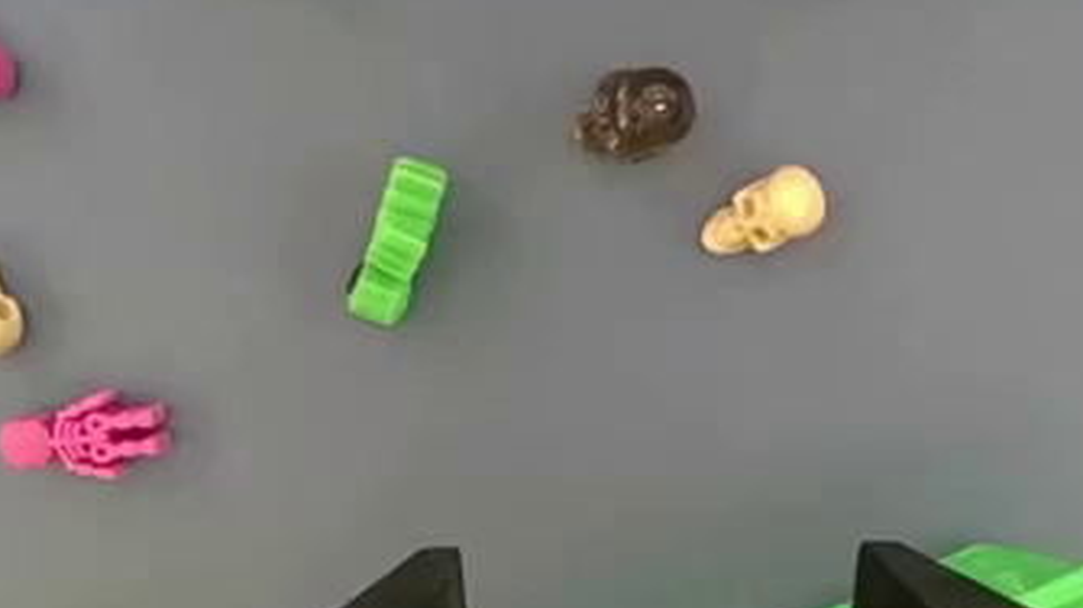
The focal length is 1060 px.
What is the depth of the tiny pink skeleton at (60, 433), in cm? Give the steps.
Physical size ~ 3.5 cm
Endpoints: (1, 433), (166, 433)
Size in the image = 166 - 1 = 165 px
Distance = focal length * physical size / size in the image = 1060 * 3.5 / 165 = 22.5 cm
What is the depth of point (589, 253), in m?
0.223
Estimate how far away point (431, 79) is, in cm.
21.8
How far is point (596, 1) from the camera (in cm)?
21.4
